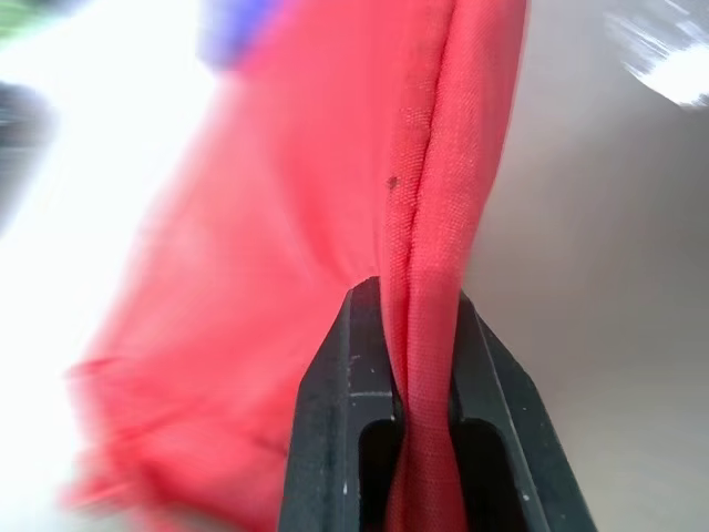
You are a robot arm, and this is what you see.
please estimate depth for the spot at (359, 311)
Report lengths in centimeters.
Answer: Roughly 7.4 cm.
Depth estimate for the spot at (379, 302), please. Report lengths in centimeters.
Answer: Roughly 7.5 cm.
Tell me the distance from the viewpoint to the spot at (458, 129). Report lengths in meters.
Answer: Roughly 0.064 m.
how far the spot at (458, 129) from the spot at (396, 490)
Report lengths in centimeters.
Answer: Roughly 5.3 cm.
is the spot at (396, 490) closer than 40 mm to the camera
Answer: Nope.
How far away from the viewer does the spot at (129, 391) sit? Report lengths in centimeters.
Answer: Roughly 20.4 cm.
